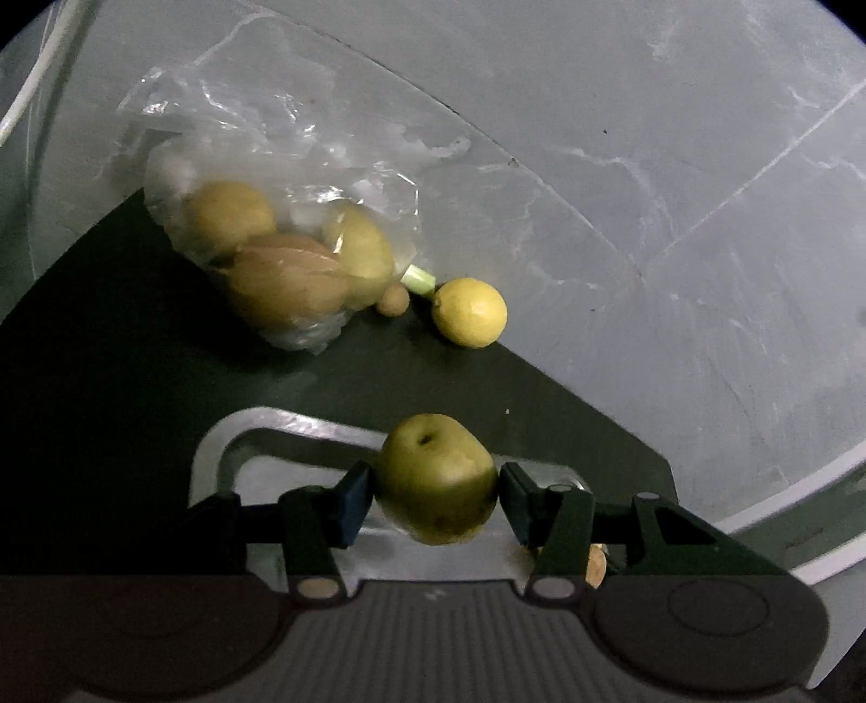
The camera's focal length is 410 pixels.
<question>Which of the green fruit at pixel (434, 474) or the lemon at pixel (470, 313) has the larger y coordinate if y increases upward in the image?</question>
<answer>The lemon.</answer>
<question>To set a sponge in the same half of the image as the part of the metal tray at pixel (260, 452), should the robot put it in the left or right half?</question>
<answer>Left.</answer>
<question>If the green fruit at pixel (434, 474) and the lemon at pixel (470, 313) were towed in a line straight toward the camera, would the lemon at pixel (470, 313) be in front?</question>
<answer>No.</answer>
